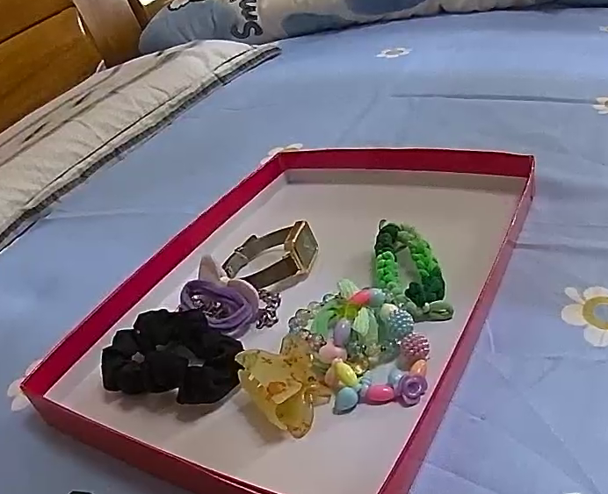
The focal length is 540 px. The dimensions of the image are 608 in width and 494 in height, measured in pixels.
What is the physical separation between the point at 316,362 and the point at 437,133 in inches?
11.75

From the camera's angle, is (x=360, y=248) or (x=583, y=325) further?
(x=360, y=248)

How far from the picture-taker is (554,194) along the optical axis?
0.34 m

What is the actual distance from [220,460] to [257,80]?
2.153ft

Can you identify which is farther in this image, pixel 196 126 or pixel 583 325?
pixel 196 126

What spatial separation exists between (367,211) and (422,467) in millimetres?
217

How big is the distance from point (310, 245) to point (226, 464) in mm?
160

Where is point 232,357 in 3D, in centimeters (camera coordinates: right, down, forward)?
(-3.5, 5.3, 25.5)

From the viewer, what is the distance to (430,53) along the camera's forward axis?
2.237 ft

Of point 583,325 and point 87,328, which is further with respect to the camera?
point 87,328

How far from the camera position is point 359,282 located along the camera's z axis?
312mm

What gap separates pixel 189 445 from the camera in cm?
23.4

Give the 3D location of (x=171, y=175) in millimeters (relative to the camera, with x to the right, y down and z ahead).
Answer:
(-137, -78, 553)

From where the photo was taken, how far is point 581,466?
0.17 meters

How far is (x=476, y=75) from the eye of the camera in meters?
0.57

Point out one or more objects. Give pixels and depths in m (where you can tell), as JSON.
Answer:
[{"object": "shallow red box", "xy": [213, 475], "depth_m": 0.180}, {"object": "black scrunchie", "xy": [170, 365], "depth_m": 0.255}, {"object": "green braided band", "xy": [411, 268]}, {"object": "gold watch", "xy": [288, 251]}]

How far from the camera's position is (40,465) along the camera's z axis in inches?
9.49

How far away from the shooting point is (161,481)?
216mm
